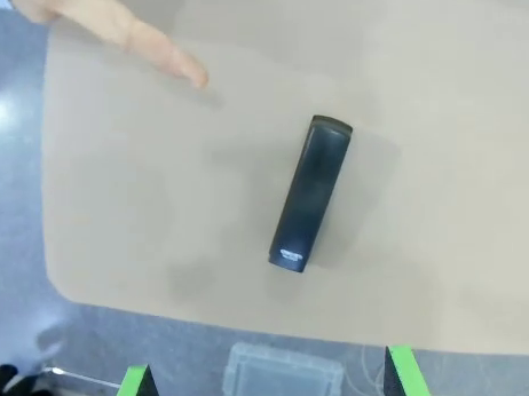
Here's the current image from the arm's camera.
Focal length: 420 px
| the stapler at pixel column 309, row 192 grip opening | 2.9 cm |
